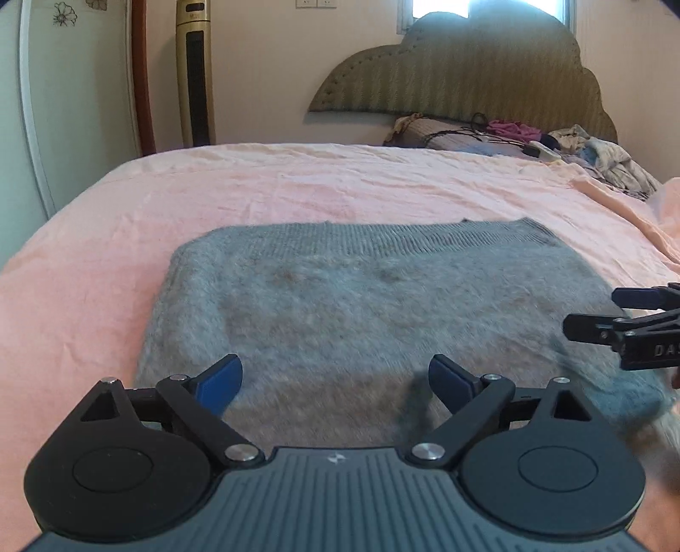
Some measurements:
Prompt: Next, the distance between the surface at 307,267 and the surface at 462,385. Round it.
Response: roughly 16 centimetres

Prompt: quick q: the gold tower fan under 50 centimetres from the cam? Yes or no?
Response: no

